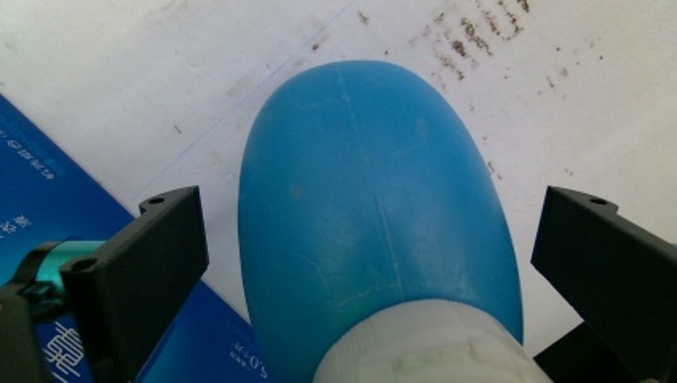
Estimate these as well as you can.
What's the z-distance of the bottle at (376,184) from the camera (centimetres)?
5.4 cm
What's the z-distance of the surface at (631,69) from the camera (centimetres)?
22.6 cm
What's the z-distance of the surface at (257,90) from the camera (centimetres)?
20.3 cm
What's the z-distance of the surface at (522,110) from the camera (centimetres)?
22.5 cm
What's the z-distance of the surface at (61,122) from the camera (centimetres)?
19.5 cm
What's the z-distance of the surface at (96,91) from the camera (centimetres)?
19.3 cm
